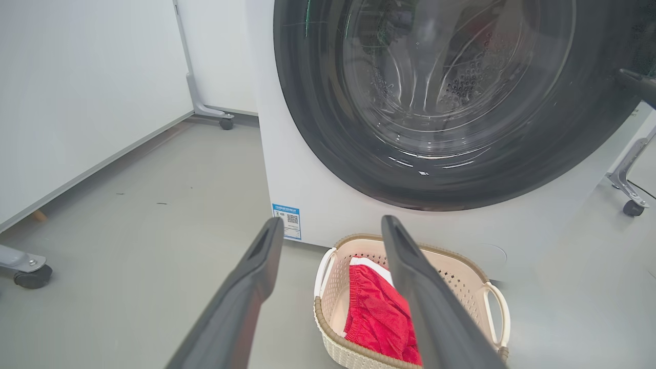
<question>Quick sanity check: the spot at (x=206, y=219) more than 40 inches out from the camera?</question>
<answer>no</answer>
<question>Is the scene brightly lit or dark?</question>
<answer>brightly lit</answer>
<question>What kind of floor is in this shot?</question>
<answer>smooth, plain grey floor</answer>
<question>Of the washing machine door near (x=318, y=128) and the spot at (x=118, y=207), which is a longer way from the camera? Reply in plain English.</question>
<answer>the spot at (x=118, y=207)</answer>
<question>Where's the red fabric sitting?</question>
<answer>inside the basket</answer>
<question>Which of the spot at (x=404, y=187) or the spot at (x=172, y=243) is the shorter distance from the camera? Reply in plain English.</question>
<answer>That would be the spot at (x=404, y=187).</answer>
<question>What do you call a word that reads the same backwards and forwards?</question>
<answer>a palindrome</answer>
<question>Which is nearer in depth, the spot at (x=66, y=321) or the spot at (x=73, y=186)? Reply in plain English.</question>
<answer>I'd say the spot at (x=66, y=321).</answer>
